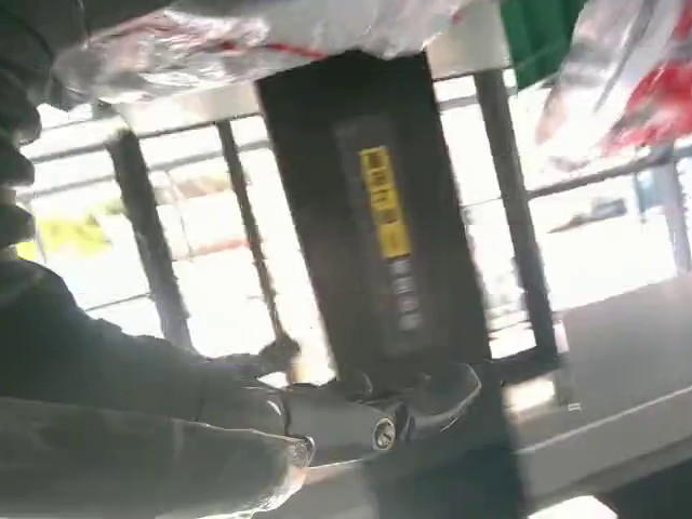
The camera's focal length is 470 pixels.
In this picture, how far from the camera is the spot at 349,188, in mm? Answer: 371 mm
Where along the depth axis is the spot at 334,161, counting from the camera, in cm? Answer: 37 cm
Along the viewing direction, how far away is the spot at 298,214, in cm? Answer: 37 cm
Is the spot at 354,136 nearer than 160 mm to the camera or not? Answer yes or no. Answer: No
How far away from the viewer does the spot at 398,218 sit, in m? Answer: 0.38 m
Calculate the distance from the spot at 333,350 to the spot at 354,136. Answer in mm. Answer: 171 mm
